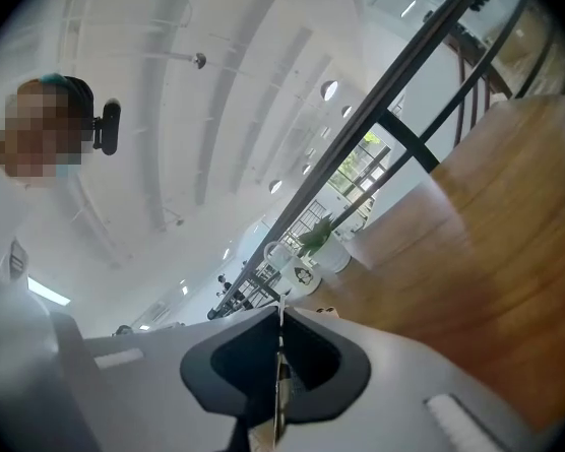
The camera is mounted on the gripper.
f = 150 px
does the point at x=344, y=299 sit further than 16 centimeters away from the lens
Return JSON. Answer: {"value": true}
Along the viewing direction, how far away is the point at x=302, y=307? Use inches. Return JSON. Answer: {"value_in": 17.8}
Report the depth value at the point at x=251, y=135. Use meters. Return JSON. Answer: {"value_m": 4.174}
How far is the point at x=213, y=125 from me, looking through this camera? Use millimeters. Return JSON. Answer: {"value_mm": 2935}
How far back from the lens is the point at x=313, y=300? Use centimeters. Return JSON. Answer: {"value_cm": 43.0}
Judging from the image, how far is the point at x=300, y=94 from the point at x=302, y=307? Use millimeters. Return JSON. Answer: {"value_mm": 5335}
